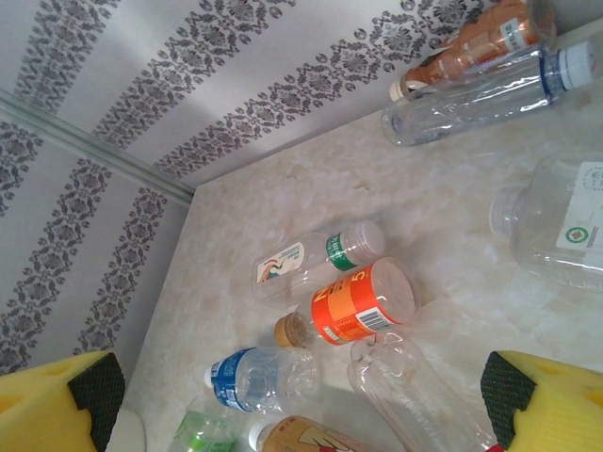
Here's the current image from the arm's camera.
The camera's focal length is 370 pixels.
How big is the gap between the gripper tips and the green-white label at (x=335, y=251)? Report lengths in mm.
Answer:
about 285 mm
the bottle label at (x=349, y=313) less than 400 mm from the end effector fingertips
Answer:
yes
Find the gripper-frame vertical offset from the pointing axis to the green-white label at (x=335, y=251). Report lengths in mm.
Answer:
111 mm down
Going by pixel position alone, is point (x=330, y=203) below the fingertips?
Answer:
no
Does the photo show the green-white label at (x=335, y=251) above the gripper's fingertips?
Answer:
yes
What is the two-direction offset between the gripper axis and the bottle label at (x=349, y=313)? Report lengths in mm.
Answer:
41 mm right and 132 mm down
